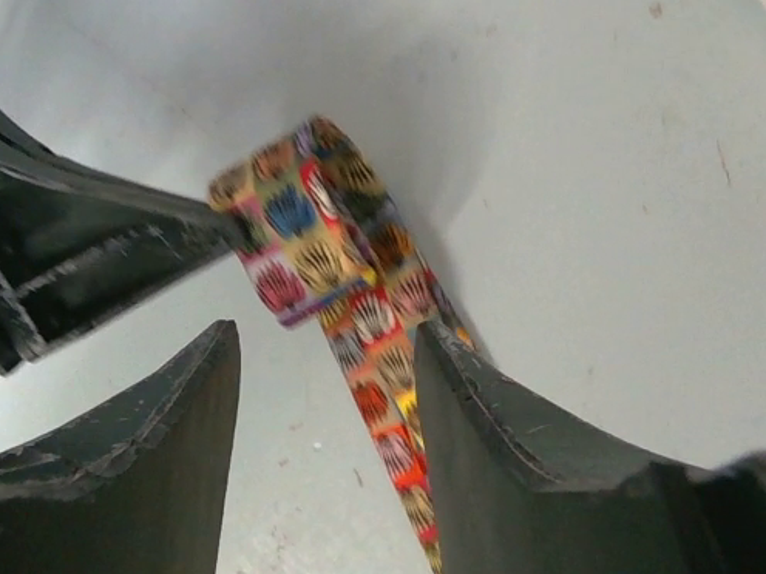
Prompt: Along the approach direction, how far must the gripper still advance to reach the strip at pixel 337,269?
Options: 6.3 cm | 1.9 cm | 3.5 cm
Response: 6.3 cm

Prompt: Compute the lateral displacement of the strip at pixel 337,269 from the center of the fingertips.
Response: right 0.4 cm

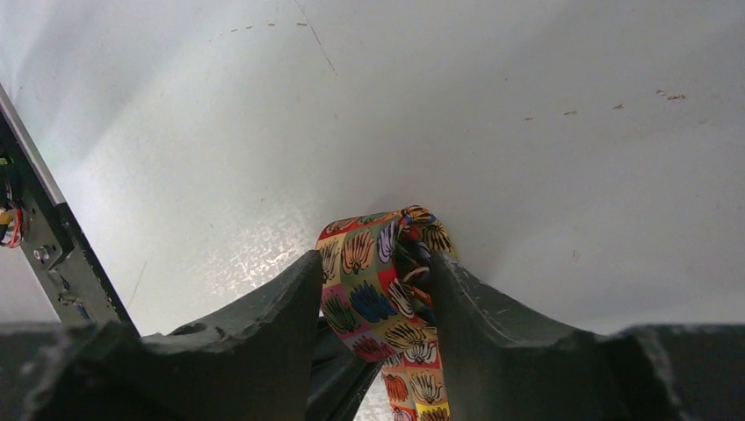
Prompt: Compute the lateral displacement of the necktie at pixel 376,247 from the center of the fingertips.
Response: right 0.1 cm

